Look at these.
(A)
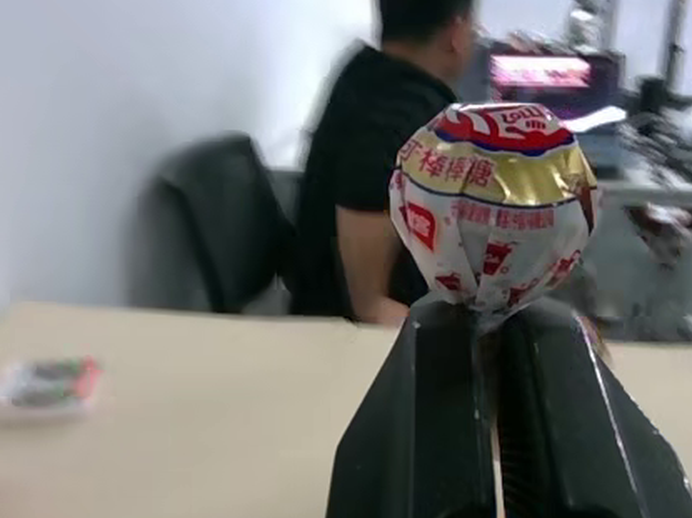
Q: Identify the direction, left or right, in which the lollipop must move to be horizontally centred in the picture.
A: Left
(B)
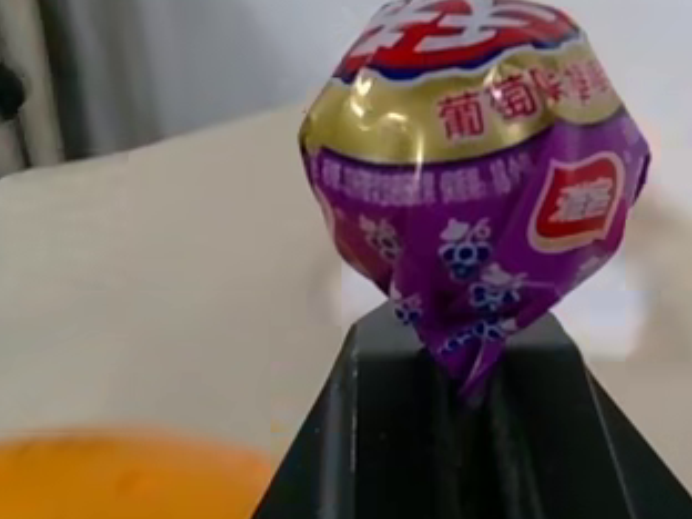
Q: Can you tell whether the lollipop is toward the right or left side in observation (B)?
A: Right
